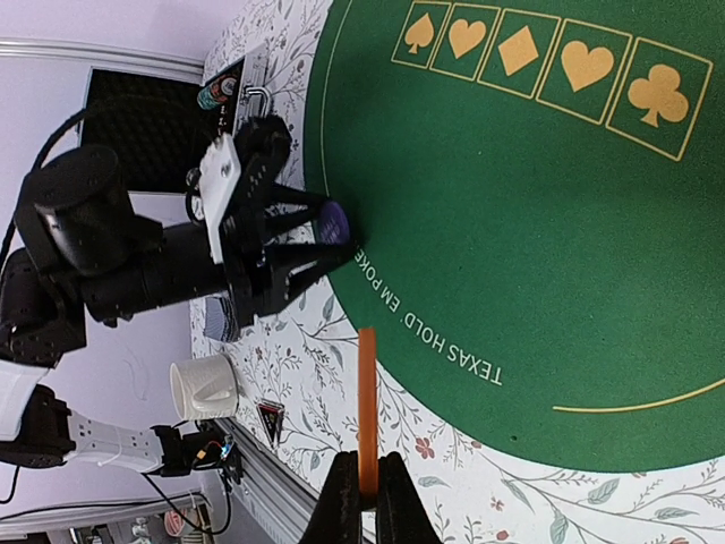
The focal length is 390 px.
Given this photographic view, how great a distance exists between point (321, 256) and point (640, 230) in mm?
205

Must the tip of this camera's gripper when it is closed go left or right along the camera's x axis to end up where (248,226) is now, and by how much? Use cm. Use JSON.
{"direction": "left", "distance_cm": 7.9}

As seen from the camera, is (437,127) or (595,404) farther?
(437,127)

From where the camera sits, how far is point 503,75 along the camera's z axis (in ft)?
0.667

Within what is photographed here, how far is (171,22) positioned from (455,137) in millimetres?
666

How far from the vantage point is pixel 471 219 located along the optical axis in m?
0.228

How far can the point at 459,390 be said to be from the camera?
9.32 inches

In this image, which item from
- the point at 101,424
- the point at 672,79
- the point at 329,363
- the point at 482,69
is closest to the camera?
the point at 672,79

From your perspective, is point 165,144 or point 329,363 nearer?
point 329,363

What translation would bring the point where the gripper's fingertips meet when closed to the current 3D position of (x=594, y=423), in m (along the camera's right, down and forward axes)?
(0.119, 0.028, 0.073)

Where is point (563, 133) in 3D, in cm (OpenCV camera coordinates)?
(10.6, -7.3, 17.9)

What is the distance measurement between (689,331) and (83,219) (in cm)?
30.6

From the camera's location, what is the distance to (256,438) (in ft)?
1.633

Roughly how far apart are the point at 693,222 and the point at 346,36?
32.3cm

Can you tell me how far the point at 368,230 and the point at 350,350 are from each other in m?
0.104

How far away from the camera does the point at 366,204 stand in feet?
0.996

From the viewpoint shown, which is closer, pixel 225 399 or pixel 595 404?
pixel 595 404

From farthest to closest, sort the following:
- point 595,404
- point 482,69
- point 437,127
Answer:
point 437,127 > point 482,69 > point 595,404

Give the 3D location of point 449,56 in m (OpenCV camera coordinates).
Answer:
(0.058, -0.147, 0.234)

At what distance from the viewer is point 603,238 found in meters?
0.166

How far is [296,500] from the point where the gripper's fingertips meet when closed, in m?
0.418

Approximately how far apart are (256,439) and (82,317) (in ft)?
1.157

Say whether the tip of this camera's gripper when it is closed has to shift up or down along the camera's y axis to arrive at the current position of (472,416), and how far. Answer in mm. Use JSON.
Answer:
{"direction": "down", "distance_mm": 41}

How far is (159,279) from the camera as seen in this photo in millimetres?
233

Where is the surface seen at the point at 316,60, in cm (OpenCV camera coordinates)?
(-5.0, -21.8, 36.1)

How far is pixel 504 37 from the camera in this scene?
0.199 m

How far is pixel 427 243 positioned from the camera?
25.7 centimetres
